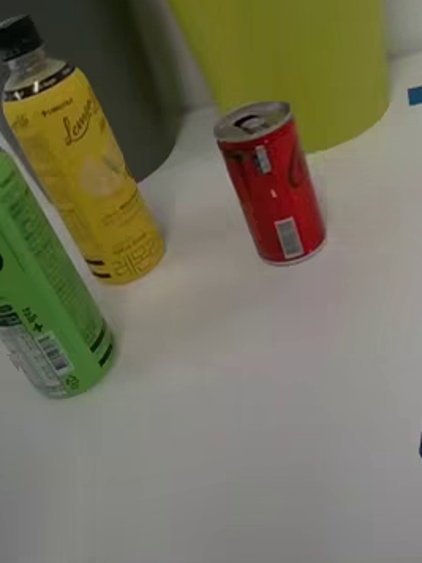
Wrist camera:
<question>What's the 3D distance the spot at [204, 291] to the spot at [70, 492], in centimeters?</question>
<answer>Estimated: 16.8 centimeters.</answer>
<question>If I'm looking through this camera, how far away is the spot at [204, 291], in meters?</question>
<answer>Its depth is about 0.451 meters.</answer>
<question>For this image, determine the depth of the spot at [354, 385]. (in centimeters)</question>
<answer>It's about 34.2 centimeters away.</answer>
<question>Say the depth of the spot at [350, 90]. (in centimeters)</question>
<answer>53.0 centimeters from the camera.</answer>
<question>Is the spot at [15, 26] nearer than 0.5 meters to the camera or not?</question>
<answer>Yes</answer>
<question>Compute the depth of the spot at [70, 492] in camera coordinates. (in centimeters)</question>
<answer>Approximately 34.9 centimeters.</answer>
